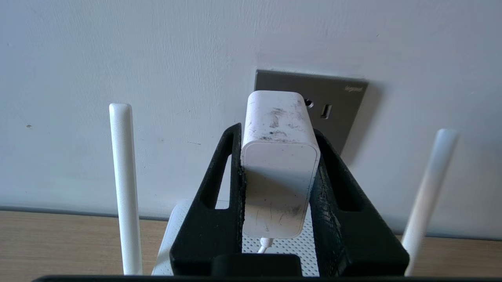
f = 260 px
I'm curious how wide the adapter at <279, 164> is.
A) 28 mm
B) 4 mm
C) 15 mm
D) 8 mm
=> A)
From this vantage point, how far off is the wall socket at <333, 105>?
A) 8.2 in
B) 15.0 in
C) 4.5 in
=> A)
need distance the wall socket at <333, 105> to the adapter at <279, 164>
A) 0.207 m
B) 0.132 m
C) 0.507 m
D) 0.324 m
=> B)
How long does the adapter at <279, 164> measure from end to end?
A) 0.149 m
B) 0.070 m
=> B)
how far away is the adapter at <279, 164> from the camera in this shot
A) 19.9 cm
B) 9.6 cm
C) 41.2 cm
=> B)
